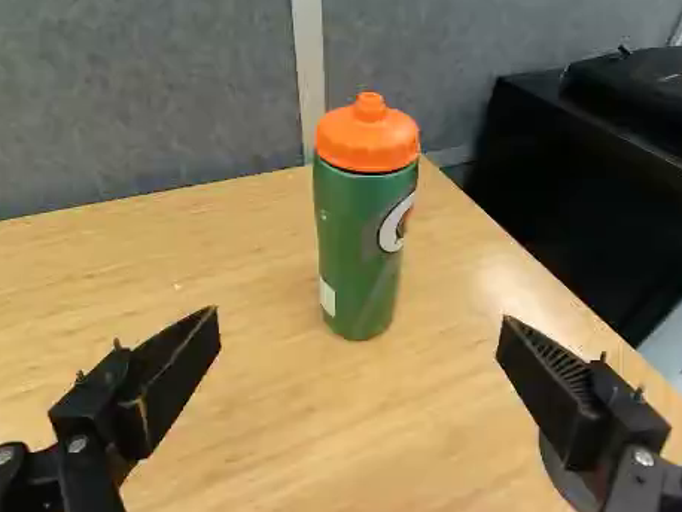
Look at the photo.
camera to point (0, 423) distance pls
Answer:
about 29.1 centimeters
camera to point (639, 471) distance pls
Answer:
about 9.7 centimeters
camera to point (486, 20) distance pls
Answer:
about 56.4 centimeters
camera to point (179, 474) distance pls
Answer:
about 26.4 centimeters
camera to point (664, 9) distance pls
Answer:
about 66.7 centimeters
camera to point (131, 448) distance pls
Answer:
about 11.9 centimeters
